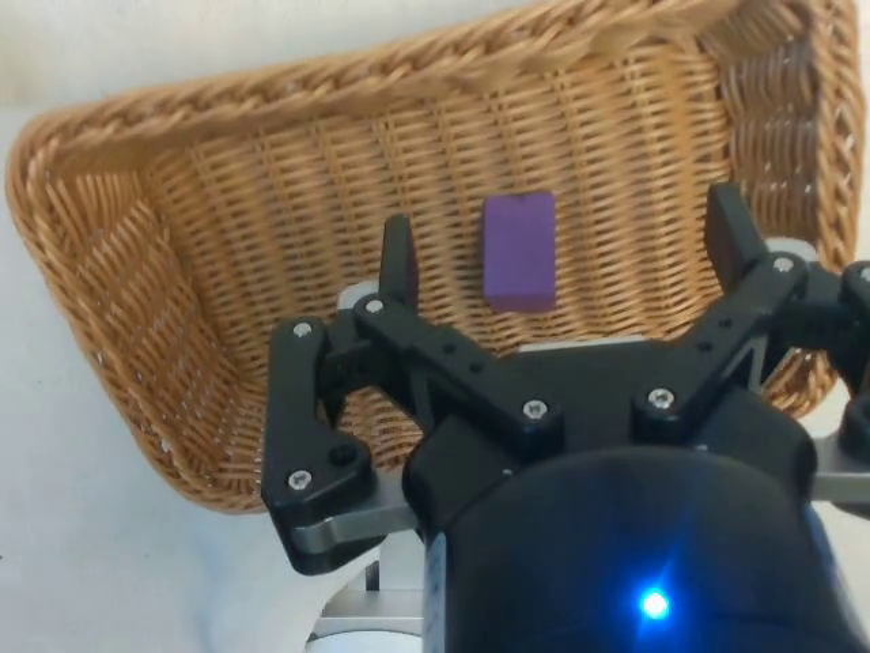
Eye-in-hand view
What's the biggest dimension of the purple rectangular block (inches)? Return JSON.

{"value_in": 2.0}

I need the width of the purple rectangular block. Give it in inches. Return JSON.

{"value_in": 1.2}

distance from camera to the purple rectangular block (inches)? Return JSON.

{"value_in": 13.6}

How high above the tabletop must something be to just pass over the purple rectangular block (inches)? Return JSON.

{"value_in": 1.5}

